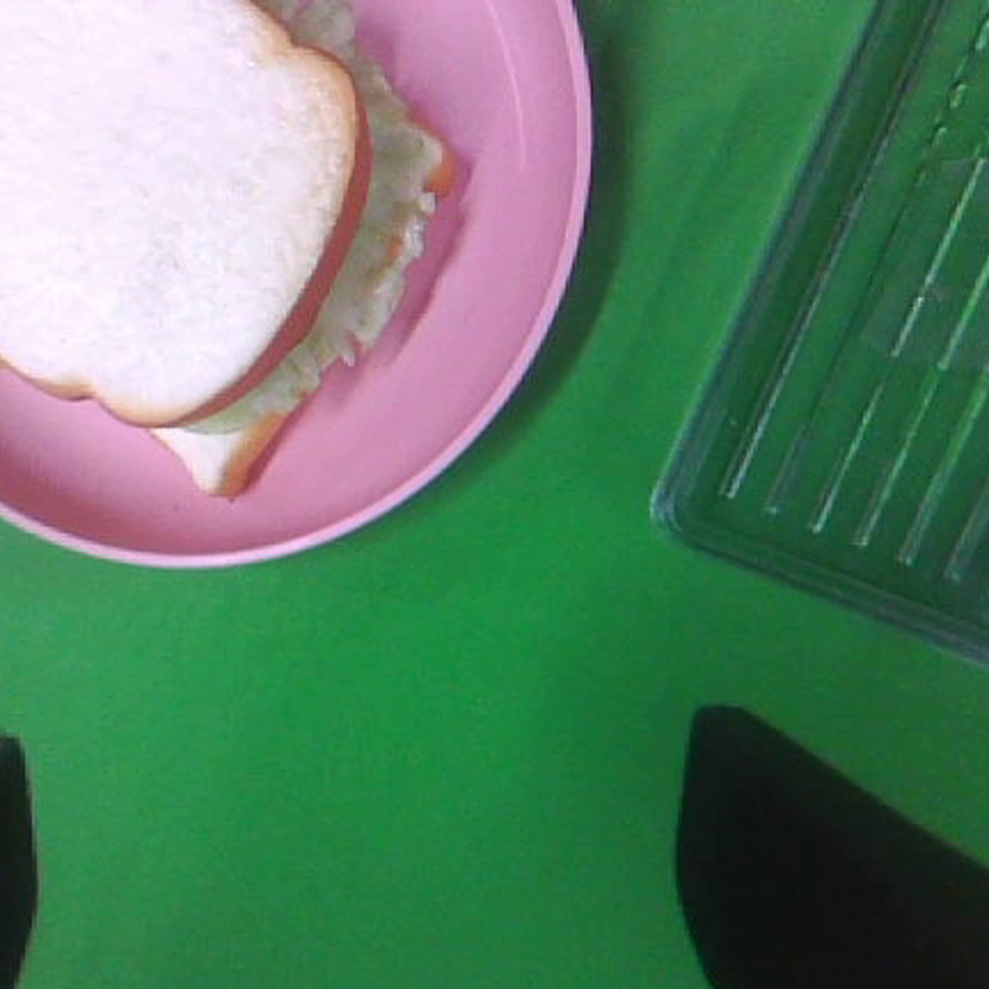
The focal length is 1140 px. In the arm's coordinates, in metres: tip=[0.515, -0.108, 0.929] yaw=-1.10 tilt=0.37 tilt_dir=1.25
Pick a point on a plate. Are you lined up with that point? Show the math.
Plate: pixel (491, 69)
Where the gripper would land: (506, 557)
Error right in the image: about -0.008 m
Error up in the image: about 0.125 m
Image right, in the arm's axes = (cos(yaw), sin(yaw)) = (cos(-1.10), sin(-1.10)) = (0.454, -0.891)
Image up, in the arm's axes = (-sin(yaw), cos(yaw)) = (0.891, 0.454)
Move = error right * image right + error up * image up = -0.008 * (0.454, -0.891) + 0.125 * (0.891, 0.454) = (0.108, 0.064) m
New position = tip + move = (0.515, -0.108) + (0.108, 0.064) = (0.623, -0.044) m
Length of the move = sqrt(0.108^2 + 0.064^2) = 0.126 m
Lined up (within 0.02 m)? 0.126 >= 0.02, so no
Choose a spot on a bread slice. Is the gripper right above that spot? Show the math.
Bread slice: pixel (120, 184)
Where the gripper would land: (506, 557)
Error right in the image: about -0.087 m
Error up in the image: about 0.091 m
Image right, in the arm's axes = (cos(yaw), sin(yaw)) = (cos(-1.10), sin(-1.10)) = (0.454, -0.891)
Image up, in the arm's axes = (-sin(yaw), cos(yaw)) = (0.891, 0.454)
Move = error right * image right + error up * image up = -0.087 * (0.454, -0.891) + 0.091 * (0.891, 0.454) = (0.042, 0.119) m
New position = tip + move = (0.515, -0.108) + (0.042, 0.119) = (0.557, 0.011) m
Length of the move = sqrt(0.042^2 + 0.119^2) = 0.126 m
Lined up (within 0.02 m)? 0.126 >= 0.02, so no
